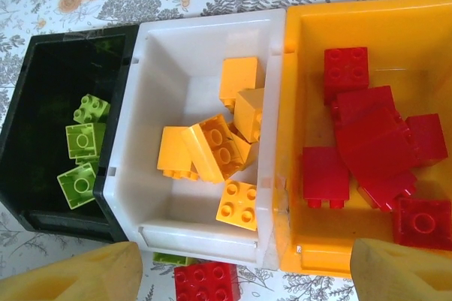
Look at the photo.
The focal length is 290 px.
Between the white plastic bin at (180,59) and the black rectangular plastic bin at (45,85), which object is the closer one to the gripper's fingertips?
the white plastic bin
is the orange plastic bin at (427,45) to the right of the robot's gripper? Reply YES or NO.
YES
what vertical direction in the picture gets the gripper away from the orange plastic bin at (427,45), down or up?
down
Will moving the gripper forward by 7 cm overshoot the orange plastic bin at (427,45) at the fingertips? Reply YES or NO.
NO
